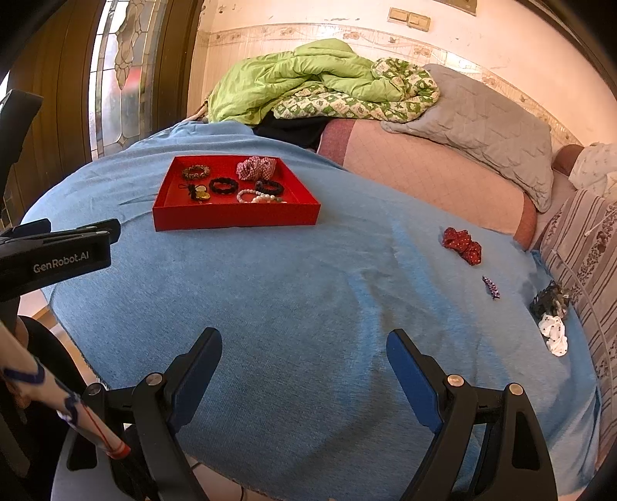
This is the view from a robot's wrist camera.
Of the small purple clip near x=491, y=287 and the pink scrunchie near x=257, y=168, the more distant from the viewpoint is the pink scrunchie.
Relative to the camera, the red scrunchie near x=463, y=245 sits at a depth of 364 mm.
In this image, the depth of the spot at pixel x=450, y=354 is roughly 203 mm.
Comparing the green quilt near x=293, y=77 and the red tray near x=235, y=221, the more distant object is the green quilt.
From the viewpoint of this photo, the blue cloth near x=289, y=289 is 241 mm away.
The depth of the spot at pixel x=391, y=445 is 132 mm.
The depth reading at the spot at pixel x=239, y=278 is 239 mm.
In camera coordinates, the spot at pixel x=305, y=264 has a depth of 278 mm.
